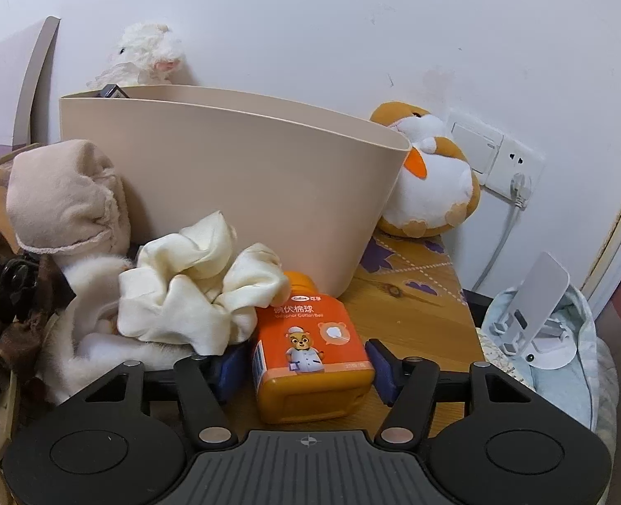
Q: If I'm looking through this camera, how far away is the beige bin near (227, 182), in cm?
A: Its depth is about 16.6 cm.
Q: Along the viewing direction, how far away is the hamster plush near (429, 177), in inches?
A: It's 12.2 in away.
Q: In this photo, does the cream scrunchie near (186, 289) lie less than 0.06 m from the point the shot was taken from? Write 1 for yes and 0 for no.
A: 0
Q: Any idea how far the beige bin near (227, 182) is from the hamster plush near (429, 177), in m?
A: Somewhere around 0.232 m.
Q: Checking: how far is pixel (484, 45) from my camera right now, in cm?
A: Pixel (484, 45) sits about 31.0 cm away.
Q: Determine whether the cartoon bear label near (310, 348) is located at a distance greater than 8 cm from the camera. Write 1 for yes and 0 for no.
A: 1
